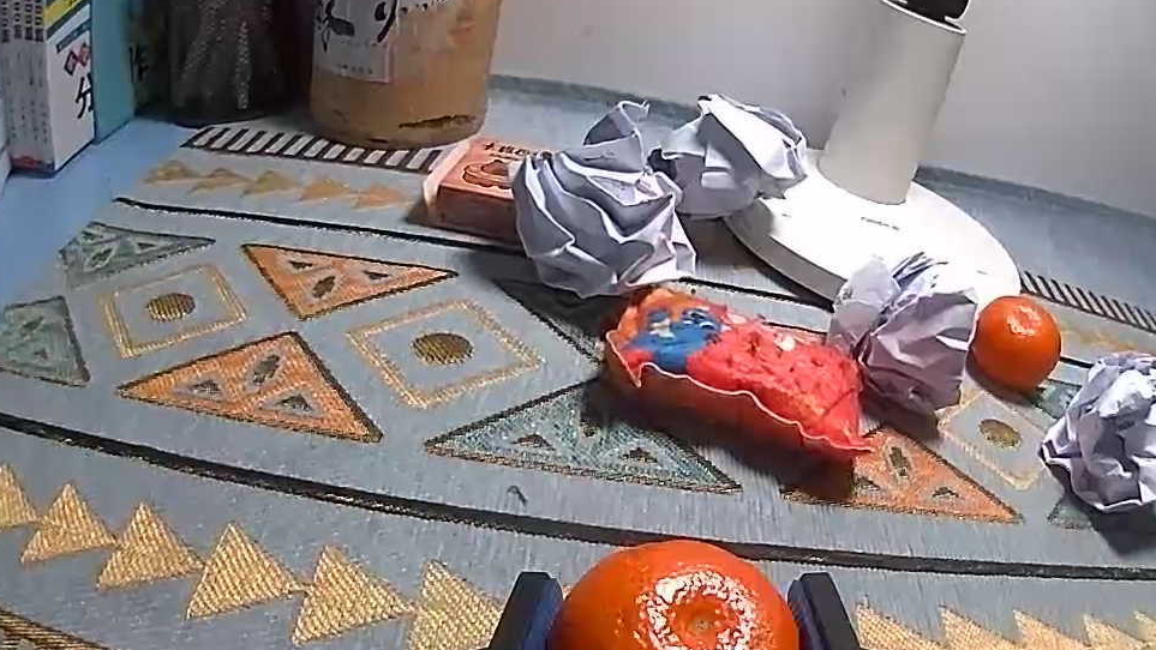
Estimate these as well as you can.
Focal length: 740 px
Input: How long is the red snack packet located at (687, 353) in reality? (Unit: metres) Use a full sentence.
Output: Physically, the red snack packet located at (687, 353) is about 0.080 m in length.
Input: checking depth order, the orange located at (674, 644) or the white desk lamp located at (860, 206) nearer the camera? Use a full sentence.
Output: Between the orange located at (674, 644) and the white desk lamp located at (860, 206), the lens is nearest to the orange.
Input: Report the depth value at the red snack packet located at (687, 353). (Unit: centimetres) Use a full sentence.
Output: Looking through the camera, the red snack packet located at (687, 353) is about 21.2 cm away.
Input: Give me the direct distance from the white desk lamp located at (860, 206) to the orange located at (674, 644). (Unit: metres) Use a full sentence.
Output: The real-world distance between the white desk lamp located at (860, 206) and the orange located at (674, 644) is approximately 0.296 m.
